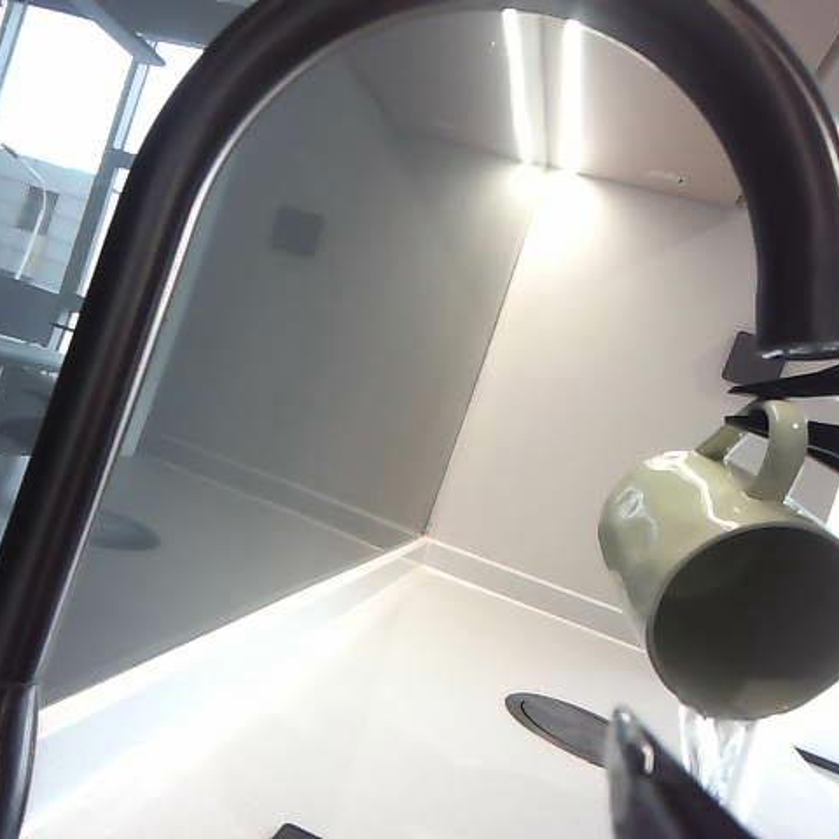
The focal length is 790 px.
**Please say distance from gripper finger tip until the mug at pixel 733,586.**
333 mm

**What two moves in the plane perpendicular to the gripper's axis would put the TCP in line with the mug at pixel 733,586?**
176 mm right / 169 mm down

